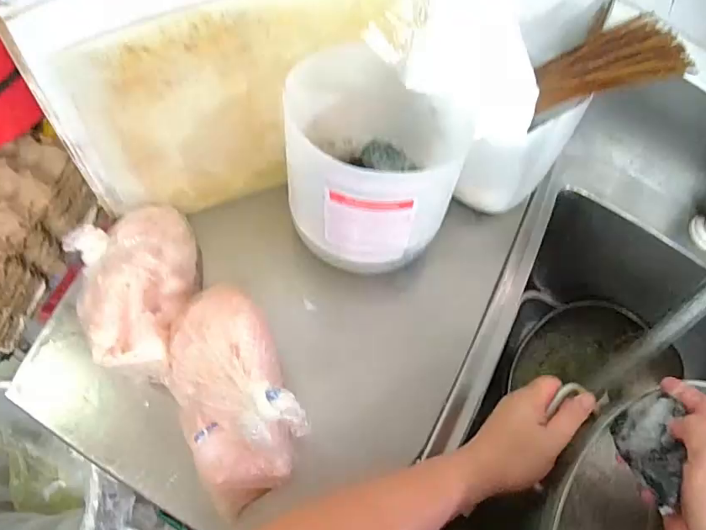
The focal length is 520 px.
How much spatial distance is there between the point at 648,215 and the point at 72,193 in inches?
30.49

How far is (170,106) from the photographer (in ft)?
1.349

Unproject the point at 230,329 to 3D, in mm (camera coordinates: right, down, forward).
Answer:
(-95, 49, 394)

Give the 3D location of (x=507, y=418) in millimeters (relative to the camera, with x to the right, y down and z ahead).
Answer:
(129, 123, 400)

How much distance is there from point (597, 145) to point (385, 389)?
0.435 metres

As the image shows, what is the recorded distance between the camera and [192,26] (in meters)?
0.357

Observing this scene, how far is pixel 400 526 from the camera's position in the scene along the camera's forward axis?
340mm

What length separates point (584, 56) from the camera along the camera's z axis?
44.2 centimetres

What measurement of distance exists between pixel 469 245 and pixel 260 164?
0.236 m

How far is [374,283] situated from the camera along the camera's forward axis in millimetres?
529

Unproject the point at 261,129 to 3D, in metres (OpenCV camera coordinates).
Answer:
(-0.086, -0.132, 0.481)

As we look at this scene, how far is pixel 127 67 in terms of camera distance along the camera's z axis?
35.9 centimetres

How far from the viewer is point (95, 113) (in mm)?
383

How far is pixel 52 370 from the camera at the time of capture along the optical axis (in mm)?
451

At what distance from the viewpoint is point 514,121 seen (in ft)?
1.497

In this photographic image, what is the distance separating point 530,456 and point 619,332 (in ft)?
1.511
